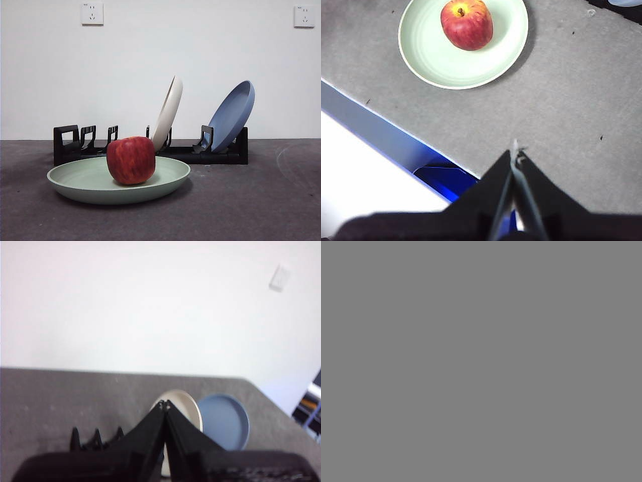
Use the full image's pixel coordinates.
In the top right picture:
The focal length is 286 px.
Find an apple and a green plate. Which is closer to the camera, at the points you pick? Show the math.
Apple: at (467, 22), depth ≈ 37.9 cm
Green plate: at (434, 58), depth ≈ 44.1 cm
Compare the depths: 37.9 < 44.1
Closer: apple
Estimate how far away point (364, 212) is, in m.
0.392
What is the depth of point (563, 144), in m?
0.392
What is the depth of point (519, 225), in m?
0.268
